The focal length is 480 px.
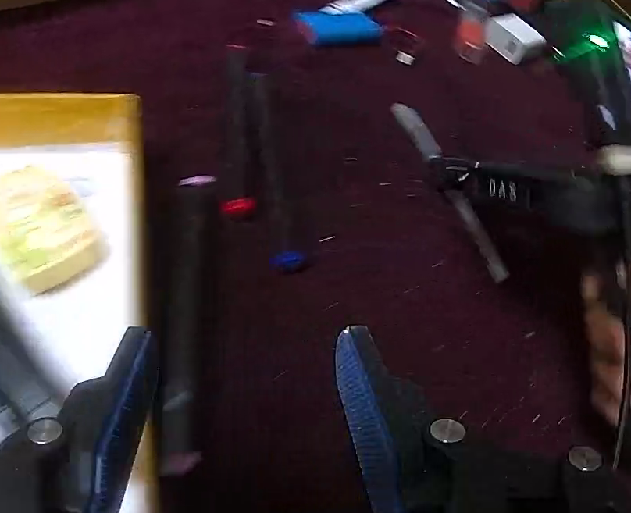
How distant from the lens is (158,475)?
17.0 cm

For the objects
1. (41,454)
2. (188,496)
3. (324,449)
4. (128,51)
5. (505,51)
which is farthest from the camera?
(505,51)

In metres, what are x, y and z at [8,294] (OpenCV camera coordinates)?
(-0.139, 0.020, 0.189)

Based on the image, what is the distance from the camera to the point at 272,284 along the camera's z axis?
9.22 inches

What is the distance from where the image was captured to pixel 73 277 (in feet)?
0.668

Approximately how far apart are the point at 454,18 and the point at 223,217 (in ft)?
1.206

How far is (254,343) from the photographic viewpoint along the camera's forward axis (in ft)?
0.707

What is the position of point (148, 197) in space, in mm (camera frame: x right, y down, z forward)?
(-87, -30, 241)

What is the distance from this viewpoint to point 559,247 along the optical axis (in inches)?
11.97

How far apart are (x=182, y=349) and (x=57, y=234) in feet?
0.251

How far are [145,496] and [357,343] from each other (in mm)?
110

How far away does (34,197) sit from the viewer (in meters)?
0.198

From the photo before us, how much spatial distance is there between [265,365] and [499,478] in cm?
15.1

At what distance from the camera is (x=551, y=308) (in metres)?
0.273

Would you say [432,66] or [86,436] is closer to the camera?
[86,436]

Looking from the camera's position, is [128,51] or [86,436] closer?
[86,436]

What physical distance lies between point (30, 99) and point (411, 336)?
229 mm

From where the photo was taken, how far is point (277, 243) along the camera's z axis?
0.245m

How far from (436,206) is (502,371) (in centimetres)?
10.8

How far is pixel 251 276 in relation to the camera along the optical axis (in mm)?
233

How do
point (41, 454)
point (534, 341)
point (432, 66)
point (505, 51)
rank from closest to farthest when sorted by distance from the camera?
point (41, 454), point (534, 341), point (432, 66), point (505, 51)

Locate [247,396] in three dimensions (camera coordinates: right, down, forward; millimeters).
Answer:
(-28, 61, 201)

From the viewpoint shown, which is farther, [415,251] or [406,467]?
[415,251]
